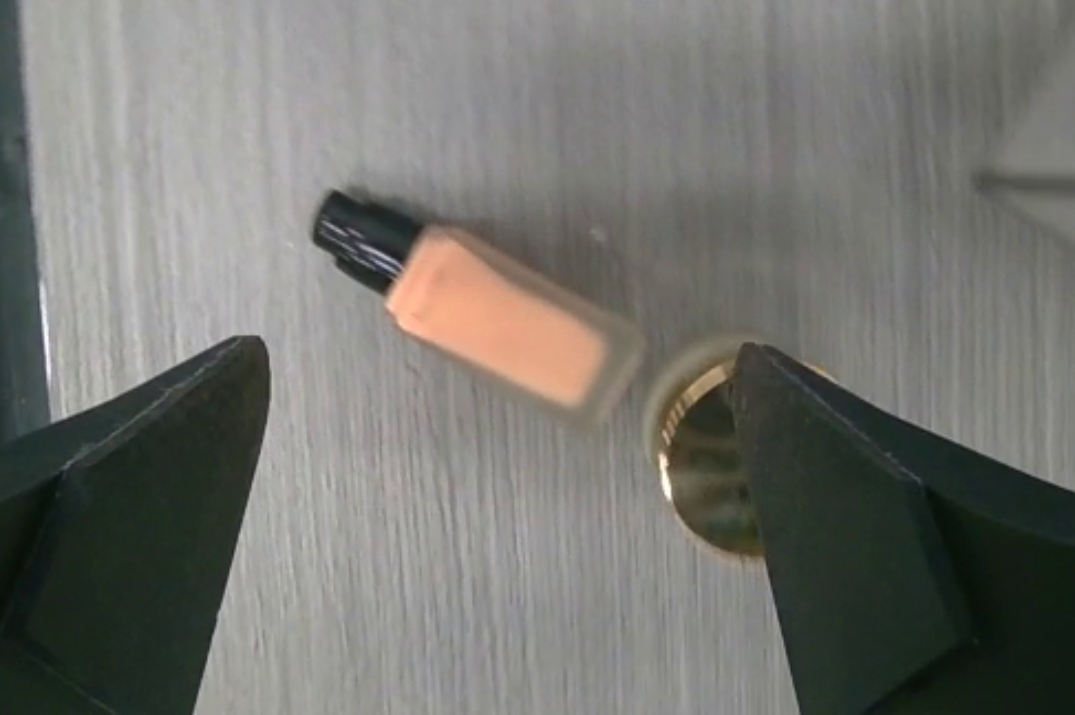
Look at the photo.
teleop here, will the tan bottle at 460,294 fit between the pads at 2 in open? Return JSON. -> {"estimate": true}
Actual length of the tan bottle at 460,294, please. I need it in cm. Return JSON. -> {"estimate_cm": 10}
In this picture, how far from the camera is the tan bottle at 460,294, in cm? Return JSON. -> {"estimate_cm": 23}
